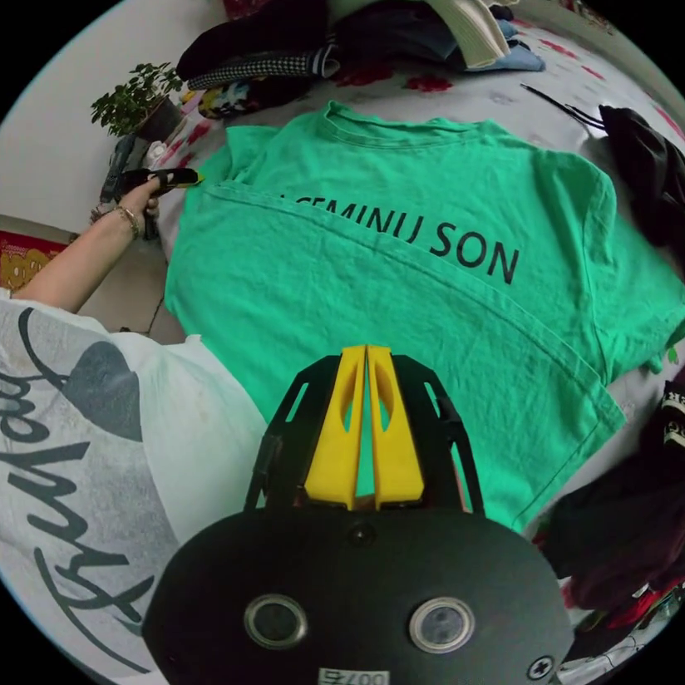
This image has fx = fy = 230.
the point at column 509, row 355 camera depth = 22.9 cm.
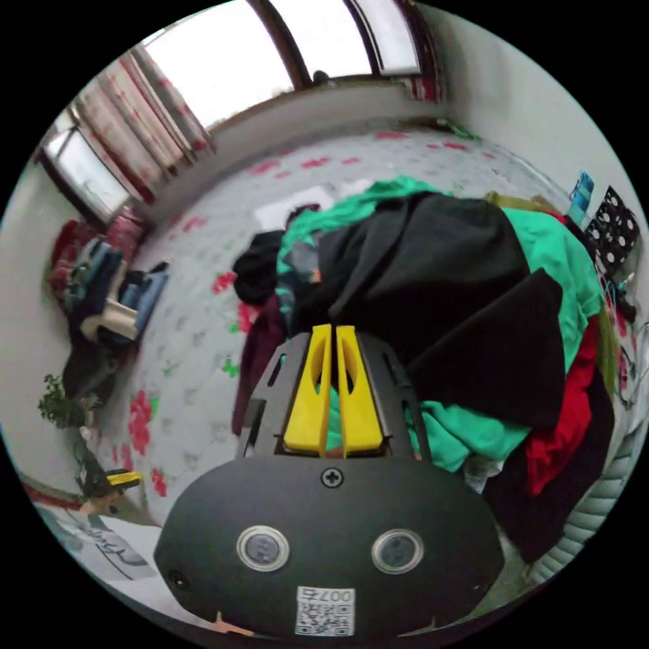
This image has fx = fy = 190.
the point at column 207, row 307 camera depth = 56.0 cm.
